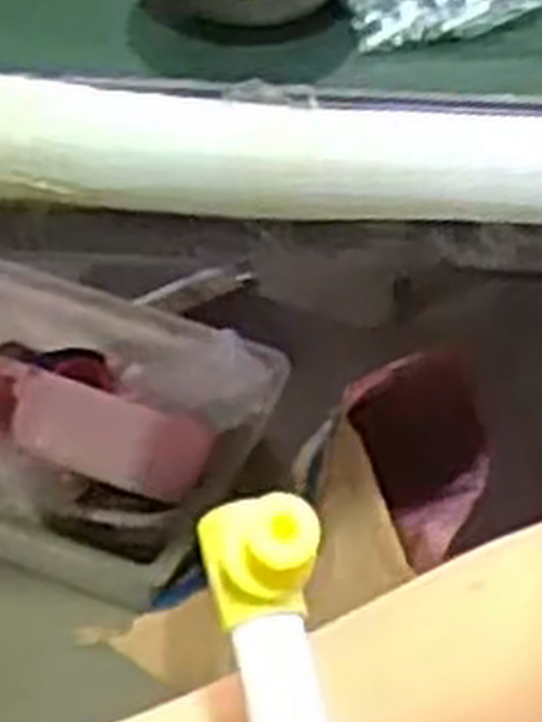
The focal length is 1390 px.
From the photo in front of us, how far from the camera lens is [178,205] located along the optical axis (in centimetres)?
89.6

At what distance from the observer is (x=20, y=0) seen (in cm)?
123.4

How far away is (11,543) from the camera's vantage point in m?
1.701

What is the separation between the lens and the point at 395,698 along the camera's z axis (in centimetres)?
36.3

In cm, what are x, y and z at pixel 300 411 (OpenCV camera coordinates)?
(3.7, 6.2, 174.5)

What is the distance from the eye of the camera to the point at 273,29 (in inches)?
38.21

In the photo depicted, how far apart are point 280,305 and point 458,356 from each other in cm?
38.6

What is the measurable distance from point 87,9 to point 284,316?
0.707 meters

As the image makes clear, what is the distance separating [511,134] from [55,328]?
1155mm

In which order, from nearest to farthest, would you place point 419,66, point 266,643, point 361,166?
point 266,643, point 361,166, point 419,66

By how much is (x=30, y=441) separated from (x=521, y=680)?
1.367 meters

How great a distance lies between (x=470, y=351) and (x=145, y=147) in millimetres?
789

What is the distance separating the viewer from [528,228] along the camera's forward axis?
0.909 metres

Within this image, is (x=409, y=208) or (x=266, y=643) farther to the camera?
(x=409, y=208)

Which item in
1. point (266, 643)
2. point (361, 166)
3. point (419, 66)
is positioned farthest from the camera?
point (419, 66)

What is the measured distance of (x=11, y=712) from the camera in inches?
64.31

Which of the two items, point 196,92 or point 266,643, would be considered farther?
point 196,92

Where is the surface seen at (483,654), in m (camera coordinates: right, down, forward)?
(0.056, 0.078, 0.369)

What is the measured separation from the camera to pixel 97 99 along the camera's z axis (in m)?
0.890

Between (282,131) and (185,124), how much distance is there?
0.063 metres

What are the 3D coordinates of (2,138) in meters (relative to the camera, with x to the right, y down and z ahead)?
(-0.163, -0.136, 0.863)

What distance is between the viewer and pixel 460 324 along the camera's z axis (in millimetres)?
1856

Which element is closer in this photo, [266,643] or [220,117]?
[266,643]
